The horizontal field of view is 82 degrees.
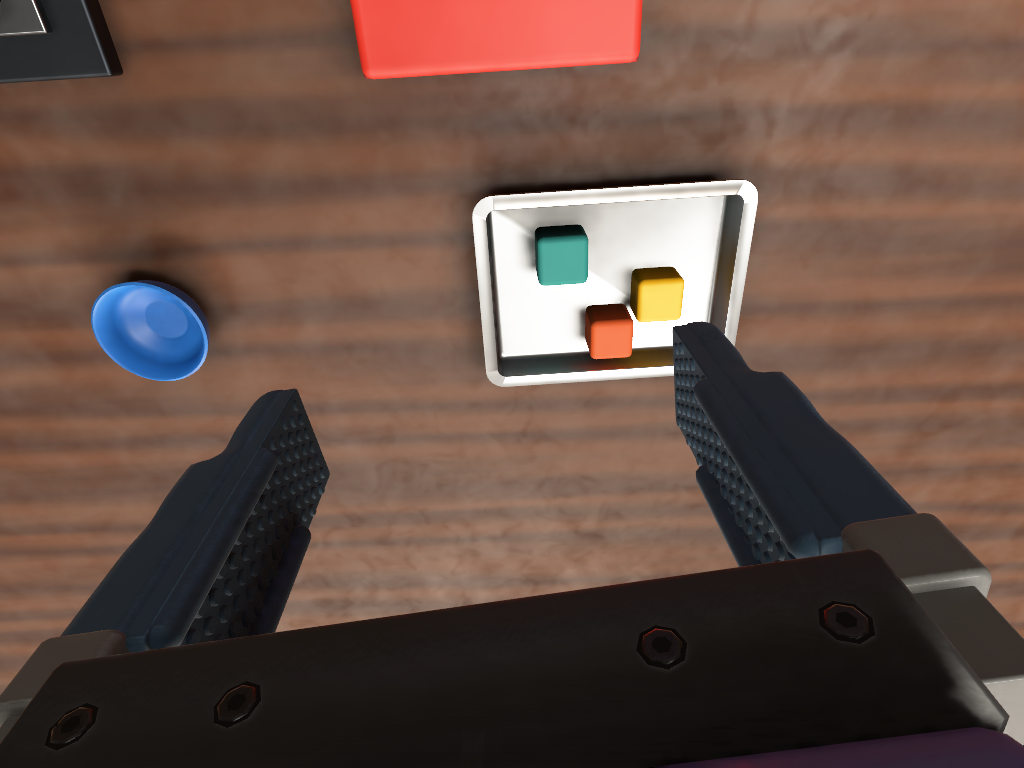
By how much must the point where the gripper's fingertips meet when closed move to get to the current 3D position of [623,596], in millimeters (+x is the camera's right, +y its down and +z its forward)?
(17, 18, -90)

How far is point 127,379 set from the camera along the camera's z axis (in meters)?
0.545

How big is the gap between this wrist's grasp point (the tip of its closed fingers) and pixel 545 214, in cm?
35.3

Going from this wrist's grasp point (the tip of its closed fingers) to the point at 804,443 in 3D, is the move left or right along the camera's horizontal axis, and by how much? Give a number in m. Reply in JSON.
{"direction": "right", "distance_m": 0.053}

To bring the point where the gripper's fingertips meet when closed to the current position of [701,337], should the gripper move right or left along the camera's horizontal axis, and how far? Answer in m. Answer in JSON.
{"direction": "right", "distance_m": 0.049}

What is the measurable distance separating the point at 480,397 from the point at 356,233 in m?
0.188

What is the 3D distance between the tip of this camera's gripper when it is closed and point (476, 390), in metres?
0.412

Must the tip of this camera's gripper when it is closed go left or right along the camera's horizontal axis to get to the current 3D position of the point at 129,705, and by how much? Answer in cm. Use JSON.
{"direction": "left", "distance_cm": 3.5}

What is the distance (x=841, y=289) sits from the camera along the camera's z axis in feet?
1.716

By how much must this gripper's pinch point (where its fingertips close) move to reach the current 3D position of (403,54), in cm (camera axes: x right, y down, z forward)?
(-6.3, -21.2, 21.7)

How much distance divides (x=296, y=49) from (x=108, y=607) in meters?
0.431

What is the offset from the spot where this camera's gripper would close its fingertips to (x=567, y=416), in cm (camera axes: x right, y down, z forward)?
(6.0, 2.7, 43.0)

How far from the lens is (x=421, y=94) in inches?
16.96

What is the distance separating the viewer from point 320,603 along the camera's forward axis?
0.713 metres

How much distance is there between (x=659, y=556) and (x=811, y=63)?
511mm

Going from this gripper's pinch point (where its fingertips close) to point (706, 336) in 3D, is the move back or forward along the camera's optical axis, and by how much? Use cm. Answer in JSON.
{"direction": "back", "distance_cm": 1.9}

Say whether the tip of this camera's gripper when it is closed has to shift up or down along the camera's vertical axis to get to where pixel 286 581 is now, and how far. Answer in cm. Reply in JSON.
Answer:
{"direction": "down", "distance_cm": 3.6}

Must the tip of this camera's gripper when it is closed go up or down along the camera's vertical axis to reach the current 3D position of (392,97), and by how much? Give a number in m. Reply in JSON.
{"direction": "up", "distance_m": 0.215}

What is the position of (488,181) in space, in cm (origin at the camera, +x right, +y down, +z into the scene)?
(-1.9, -16.0, 46.4)

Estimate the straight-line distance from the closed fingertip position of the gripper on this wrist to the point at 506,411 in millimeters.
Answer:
425
